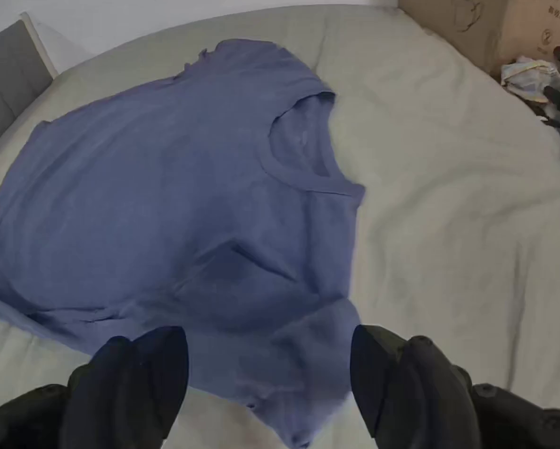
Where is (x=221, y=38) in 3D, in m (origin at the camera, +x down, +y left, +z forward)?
(-0.476, 0.145, 0.570)

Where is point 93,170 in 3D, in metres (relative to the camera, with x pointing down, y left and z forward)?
(-0.075, 0.263, 0.314)

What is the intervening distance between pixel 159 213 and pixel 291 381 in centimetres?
20.2

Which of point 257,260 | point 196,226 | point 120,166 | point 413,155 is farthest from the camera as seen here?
point 120,166

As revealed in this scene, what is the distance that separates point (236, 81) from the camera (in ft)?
1.328

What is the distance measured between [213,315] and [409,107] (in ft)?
1.180

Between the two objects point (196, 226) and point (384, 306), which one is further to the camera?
point (196, 226)

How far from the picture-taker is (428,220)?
0.758 feet

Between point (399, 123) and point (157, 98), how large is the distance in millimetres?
393

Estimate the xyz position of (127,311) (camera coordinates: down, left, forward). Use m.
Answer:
(0.080, 0.138, 0.209)

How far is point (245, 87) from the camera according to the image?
15.26 inches

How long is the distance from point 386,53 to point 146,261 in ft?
1.800

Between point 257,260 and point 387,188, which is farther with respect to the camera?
point 387,188

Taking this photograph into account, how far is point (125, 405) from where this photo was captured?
0.178ft

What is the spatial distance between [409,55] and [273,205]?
47.0 centimetres

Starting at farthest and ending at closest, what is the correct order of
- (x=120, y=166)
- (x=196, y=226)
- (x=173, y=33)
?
1. (x=173, y=33)
2. (x=120, y=166)
3. (x=196, y=226)

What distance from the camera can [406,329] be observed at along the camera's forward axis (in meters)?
0.181

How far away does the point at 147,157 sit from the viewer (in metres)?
0.312

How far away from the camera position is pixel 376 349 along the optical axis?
0.088 metres

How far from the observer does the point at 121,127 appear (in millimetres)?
362

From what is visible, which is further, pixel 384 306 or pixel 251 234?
pixel 251 234

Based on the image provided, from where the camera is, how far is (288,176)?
264mm

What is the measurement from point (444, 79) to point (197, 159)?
443 mm
